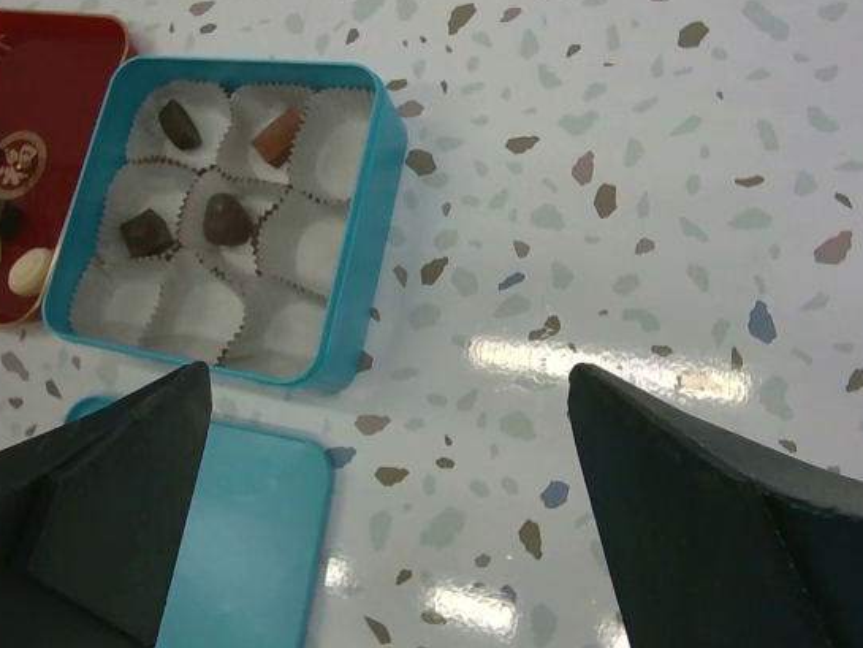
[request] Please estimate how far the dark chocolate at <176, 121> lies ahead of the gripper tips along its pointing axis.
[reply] 11.0 inches
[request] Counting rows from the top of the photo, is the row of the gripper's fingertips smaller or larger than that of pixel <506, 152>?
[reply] larger
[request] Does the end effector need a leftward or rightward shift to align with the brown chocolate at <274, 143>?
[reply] left
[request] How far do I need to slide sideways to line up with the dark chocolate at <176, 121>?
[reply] left 5.7 inches
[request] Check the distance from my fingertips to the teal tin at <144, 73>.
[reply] 13.6 inches
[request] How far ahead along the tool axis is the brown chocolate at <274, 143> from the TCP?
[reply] 9.8 inches
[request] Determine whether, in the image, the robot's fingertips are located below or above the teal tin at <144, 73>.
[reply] below
